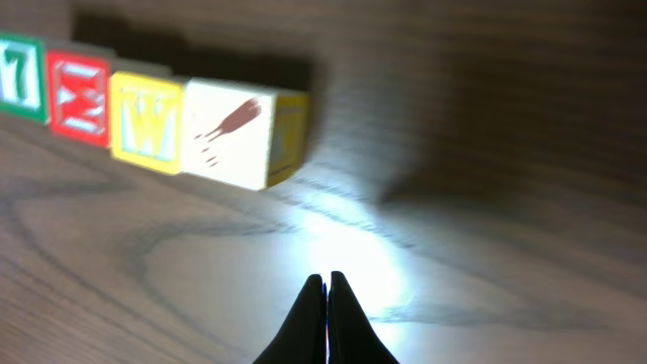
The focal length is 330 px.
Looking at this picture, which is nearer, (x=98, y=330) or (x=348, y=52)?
(x=348, y=52)

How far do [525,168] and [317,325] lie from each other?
0.082 meters

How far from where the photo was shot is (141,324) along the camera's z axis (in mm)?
179

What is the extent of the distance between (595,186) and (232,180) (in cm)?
11.2

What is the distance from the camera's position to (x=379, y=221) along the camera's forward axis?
123 millimetres

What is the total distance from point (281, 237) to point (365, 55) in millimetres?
78

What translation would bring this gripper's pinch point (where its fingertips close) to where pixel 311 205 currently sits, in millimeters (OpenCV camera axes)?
(-3, -25, 35)

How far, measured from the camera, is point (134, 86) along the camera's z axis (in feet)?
0.348

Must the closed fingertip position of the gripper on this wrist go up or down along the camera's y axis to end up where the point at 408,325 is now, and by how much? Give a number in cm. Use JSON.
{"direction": "down", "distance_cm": 2.2}

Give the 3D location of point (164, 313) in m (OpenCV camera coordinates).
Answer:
(-0.082, 0.070, 0.171)

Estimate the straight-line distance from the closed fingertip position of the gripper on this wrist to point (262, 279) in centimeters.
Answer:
5.8

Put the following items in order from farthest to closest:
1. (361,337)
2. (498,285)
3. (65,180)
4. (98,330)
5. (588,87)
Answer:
(98,330) → (65,180) → (498,285) → (588,87) → (361,337)

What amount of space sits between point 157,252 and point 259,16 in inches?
4.73

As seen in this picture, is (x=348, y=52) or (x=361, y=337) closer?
(x=361, y=337)

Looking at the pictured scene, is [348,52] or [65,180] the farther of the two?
[65,180]

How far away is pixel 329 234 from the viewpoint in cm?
13.0

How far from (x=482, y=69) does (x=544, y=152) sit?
1.26 inches

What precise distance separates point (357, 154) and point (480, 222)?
0.048 m

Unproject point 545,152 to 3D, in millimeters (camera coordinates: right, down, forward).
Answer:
(70, -9, 101)

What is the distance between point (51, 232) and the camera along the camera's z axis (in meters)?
0.185

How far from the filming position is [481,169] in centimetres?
10.8

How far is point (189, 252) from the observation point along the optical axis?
0.156 m

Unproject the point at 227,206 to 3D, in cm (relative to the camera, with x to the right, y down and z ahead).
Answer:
(-4.0, 1.1, 14.2)

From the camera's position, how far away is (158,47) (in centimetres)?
13.5

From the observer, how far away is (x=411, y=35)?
105 mm

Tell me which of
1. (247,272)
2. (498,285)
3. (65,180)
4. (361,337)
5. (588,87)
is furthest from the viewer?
(65,180)

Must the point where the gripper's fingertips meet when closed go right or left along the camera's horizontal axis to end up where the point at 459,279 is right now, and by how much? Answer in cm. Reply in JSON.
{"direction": "right", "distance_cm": 5.1}
